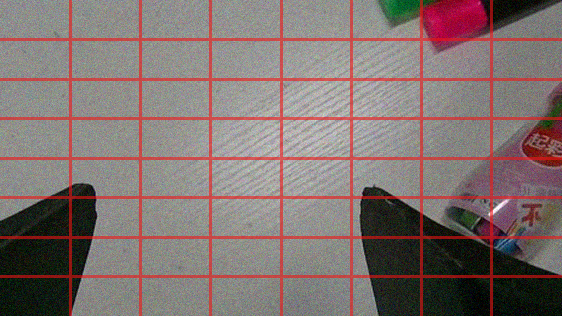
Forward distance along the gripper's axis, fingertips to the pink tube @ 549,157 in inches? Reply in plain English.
Roughly 2.6 inches.
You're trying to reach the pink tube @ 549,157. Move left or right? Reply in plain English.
I'd say right.
